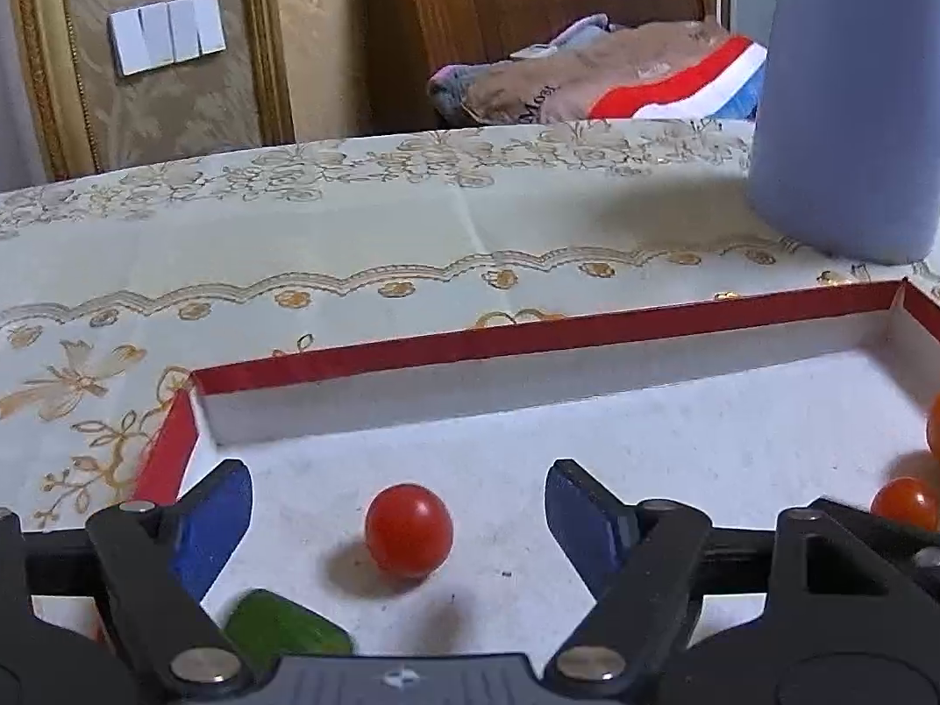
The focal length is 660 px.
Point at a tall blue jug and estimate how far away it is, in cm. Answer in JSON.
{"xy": [861, 81], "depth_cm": 29.9}
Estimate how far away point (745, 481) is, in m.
0.199
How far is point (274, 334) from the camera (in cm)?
30.5
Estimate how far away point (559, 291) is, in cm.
32.0
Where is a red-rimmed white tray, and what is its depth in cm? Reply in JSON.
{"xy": [494, 340], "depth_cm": 23.2}
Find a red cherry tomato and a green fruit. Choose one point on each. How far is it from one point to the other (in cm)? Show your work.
Red cherry tomato: at (409, 528), depth: about 17.3 cm
Green fruit: at (287, 624), depth: about 14.2 cm
Gap across the image: about 3.3 cm
Depth gap = 17.3 - 14.2 = 3.1 cm
Distance = sqrt(gap across the image^2 + depth gap^2) = sqrt(3.3^2 + 3.1^2) = 4.5 cm
